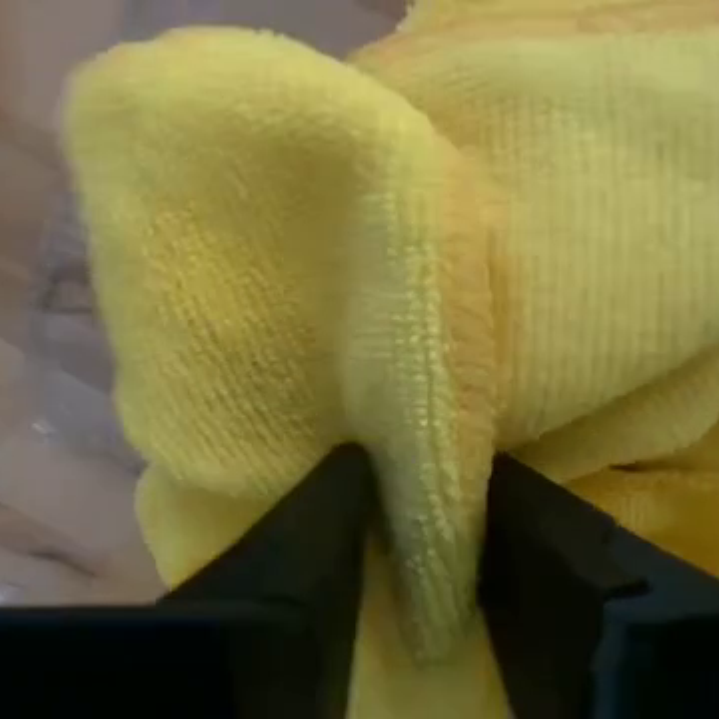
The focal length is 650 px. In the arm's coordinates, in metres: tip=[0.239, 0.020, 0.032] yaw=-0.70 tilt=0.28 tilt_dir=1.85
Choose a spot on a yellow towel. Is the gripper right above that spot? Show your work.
Yellow towel: pixel (432, 498)
Spot straight below the gripper: (420, 469)
Error right in the image ≈ 0.005 m
Error up in the image ≈ 0.007 m, ignoring height (the point only appears below the landing spot because of the viewpoint)
Image right, in the arm's axes = (cos(yaw), sin(yaw)) = (cos(-0.70), sin(-0.70)) = (0.765, -0.644)
Image up, in the arm's axes = (-sin(yaw), cos(yaw)) = (0.644, 0.765)
Move = error right × image right + error up × image up = 0.005 × (0.765, -0.644) + 0.007 × (0.644, 0.765) = (0.008, 0.002) m
New position = tip + move = (0.239, 0.020) + (0.008, 0.002) = (0.247, 0.022) m
Distance to move = √(0.008² + 0.002²) = 0.008 m
Lined up (within 0.02 m)? 0.008 < 0.02, so yes
